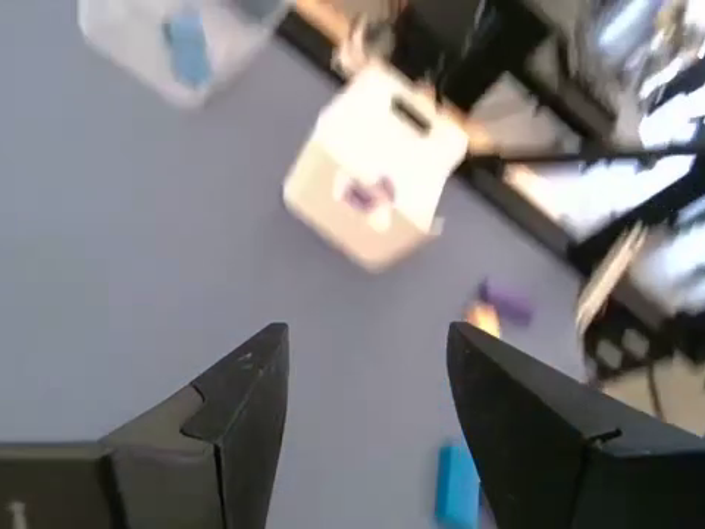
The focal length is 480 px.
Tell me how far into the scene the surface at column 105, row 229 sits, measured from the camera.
31.6 cm
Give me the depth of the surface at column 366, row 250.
43.9 cm
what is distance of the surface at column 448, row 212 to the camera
59.0 cm
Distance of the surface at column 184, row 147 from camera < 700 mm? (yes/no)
Yes
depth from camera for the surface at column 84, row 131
34.8 cm
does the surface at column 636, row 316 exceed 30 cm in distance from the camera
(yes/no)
Yes
